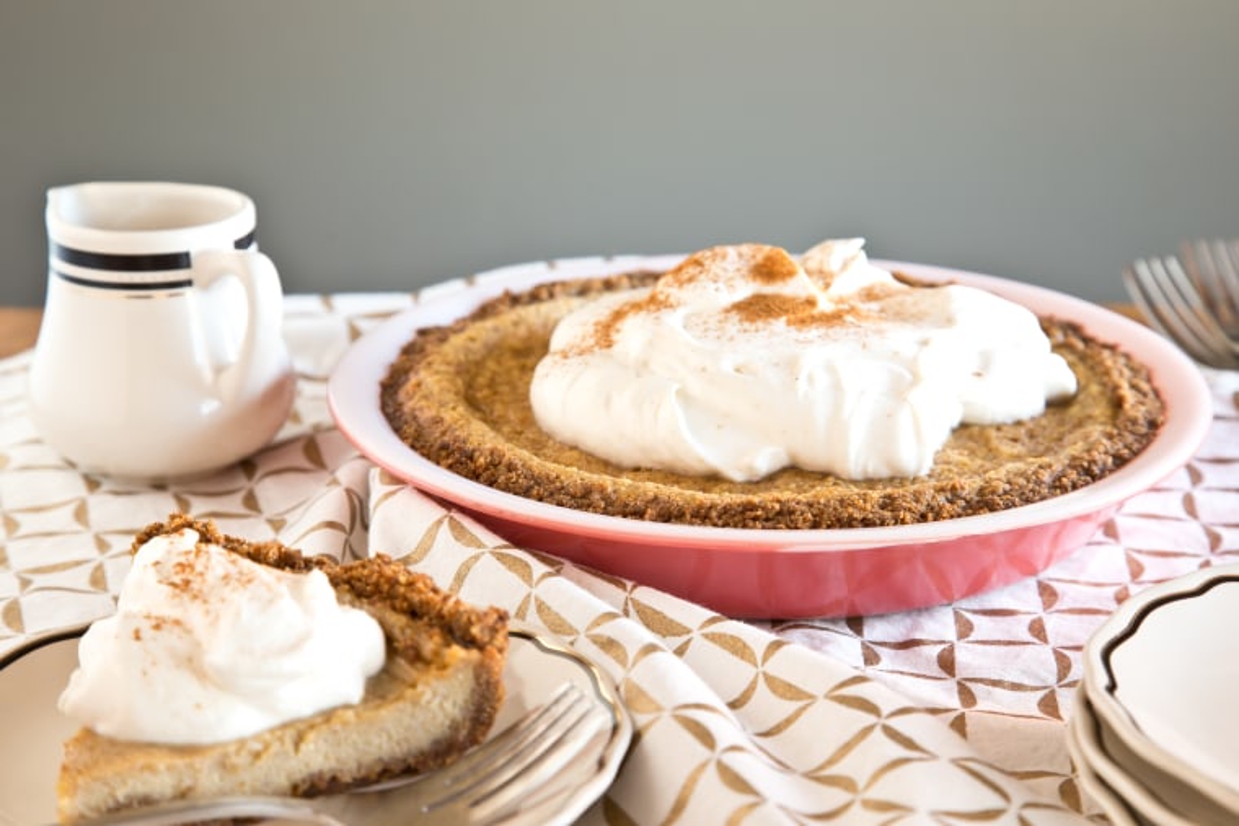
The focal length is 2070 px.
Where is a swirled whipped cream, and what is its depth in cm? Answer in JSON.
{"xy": [789, 365], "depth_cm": 59.1}
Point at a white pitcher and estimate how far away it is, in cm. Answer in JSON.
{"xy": [157, 329], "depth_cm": 62.8}
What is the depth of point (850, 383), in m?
0.585
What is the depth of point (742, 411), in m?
0.588
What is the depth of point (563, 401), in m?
0.610
